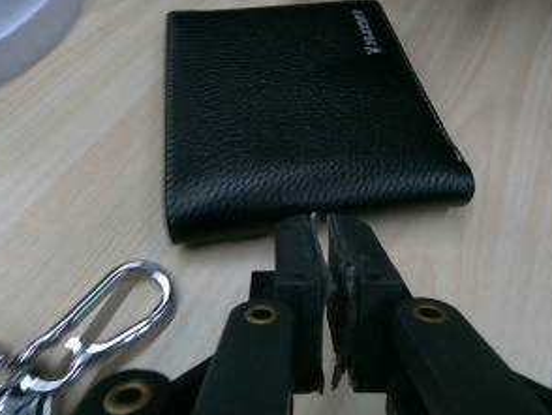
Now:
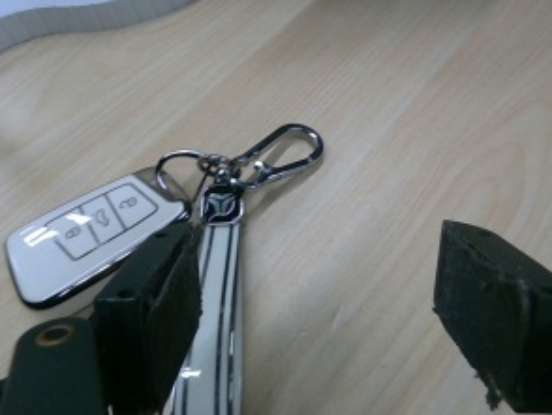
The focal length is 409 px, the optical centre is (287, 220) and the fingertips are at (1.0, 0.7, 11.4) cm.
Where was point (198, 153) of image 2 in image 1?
out of view
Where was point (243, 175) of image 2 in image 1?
[49, 364]
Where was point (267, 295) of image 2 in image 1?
out of view
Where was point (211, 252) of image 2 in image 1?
out of view
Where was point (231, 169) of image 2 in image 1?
[24, 365]
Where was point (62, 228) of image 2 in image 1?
out of view
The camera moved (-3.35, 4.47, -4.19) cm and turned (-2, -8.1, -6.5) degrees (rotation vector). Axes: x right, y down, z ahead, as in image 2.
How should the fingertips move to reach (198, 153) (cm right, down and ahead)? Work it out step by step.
Same point in image 1: out of view, so can't triangulate
Depth ≈ 15.4 cm
Right of the camera = (x - centre x) * depth / focal length = (198 - 287) * 15.4 / 409 = -3.4 cm
Down from the camera = (y - centre y) * depth / focal length = (153 - 220) * 15.4 / 409 = -2.5 cm
Offset = (right, down, depth) - fingertips = (-3.4, -2.5, 15.4) - (1.0, 0.7, 11.4) = (-4.4, -3.2, 4.0) cm
Between the fingers? no
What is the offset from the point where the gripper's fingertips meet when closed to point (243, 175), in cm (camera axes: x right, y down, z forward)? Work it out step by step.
Same point in image 1: (49, 364)
Lens distortion: small
Without the rotation = (49, 364) rotated by (2, 8.1, 6.5) degrees = (110, 316)
Disparity in y = 316 - 175 = 141 px
Pixels from centre = 316 - 220 = 96 px
Depth = (focal length * move down - pixels from centre * move ahead) / disparity = (409 * 4.47 - 96 * (-4.19)) / 141 = (1828.23 - (-402.24)) / 141 = 2230.47 / 141 = 15.8 cm
Right of the camera = (x - centre x) * depth / focal length = (243 - 287) * 15.8 / 409 = -1.7 cm
Down from the camera = (y - centre y) * depth / focal length = (175 - 220) * 15.8 / 409 = -1.7 cm
Offset = (right, down, depth) - fingertips = (-1.7, -1.7, 15.8) - (1.0, 0.7, 11.4) = (-2.7, -2.4, 4.4) cm
Between the fingers? no
